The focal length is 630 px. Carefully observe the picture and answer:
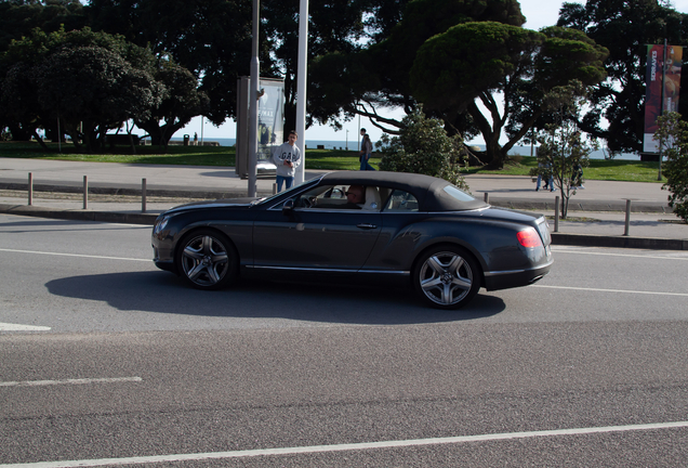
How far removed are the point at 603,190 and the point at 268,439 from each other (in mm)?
26409

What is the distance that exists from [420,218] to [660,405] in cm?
331

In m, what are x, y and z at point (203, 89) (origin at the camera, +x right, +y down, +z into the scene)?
(-11.47, -11.82, 51.72)

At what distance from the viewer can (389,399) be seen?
429 centimetres

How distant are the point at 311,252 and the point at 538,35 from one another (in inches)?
1381

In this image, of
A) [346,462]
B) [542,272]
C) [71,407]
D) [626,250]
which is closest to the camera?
[346,462]

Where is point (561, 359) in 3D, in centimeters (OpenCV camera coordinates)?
(181, 104, 526)

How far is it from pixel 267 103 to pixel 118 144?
48070 millimetres

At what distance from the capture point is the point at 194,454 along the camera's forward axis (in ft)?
11.3

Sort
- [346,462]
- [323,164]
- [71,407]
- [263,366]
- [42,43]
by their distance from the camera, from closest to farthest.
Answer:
[346,462] → [71,407] → [263,366] → [323,164] → [42,43]

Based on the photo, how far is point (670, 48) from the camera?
39906mm

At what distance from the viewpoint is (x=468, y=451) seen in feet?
11.7

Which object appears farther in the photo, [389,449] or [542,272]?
[542,272]

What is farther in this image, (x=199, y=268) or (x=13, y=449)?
(x=199, y=268)

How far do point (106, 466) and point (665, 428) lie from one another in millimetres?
3295

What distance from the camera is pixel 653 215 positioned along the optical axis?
19406 millimetres

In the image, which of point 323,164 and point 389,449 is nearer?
point 389,449

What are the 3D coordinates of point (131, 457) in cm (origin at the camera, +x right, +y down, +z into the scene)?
(-114, 120, 339)

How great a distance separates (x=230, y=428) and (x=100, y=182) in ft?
67.1

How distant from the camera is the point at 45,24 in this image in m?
57.4

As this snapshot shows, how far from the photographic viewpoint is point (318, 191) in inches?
292

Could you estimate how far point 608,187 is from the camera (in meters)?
28.5

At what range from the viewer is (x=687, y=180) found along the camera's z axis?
16.2 m
